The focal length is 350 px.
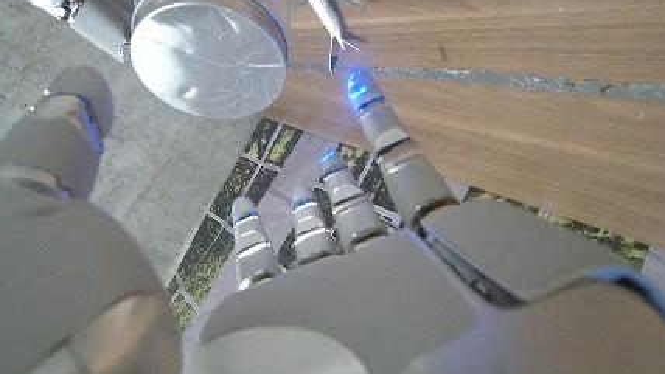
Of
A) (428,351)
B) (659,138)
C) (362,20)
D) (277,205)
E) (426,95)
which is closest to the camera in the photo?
(428,351)

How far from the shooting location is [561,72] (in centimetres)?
31.1

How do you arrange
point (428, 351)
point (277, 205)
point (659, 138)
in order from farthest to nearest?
point (277, 205), point (659, 138), point (428, 351)

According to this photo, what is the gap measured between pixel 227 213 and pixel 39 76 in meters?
0.530

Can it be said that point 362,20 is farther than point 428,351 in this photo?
Yes

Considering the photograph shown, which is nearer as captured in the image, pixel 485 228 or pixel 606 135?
pixel 485 228

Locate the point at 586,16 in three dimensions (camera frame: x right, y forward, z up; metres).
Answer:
(0.177, 0.260, 0.111)

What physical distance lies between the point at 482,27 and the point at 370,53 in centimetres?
15.9

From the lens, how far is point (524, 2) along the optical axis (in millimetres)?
275

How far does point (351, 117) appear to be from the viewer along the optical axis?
0.658 metres

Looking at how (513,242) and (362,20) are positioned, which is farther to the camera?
(362,20)

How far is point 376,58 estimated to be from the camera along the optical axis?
1.475 ft

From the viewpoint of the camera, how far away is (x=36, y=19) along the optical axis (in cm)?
69.0

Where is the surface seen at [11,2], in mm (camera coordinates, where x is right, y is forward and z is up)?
(-666, 659, 352)

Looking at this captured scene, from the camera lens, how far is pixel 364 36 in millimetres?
423

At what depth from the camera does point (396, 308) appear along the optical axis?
6.1 centimetres

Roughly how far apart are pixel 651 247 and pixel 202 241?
0.943 m

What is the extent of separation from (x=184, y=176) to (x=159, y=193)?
8.2 centimetres

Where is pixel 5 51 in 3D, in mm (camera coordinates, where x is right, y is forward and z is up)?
(-690, 670, 262)

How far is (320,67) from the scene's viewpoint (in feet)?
1.820

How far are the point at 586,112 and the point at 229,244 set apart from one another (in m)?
0.794

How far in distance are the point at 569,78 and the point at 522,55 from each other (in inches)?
1.61

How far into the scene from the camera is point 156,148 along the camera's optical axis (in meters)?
0.924
